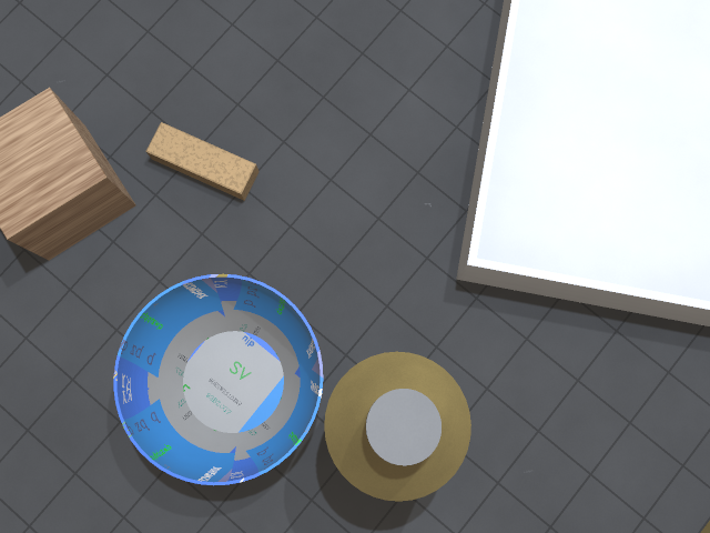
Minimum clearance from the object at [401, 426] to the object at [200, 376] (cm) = 0.6
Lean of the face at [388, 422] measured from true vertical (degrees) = 90
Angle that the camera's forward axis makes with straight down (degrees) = 10
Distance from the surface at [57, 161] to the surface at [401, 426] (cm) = 24.6
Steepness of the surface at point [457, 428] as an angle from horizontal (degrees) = 57
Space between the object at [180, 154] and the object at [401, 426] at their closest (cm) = 12.5
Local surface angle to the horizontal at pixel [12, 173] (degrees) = 0
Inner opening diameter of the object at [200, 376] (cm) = 10.6
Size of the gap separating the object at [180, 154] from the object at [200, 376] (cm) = 6.4
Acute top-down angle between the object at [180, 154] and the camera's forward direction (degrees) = 66
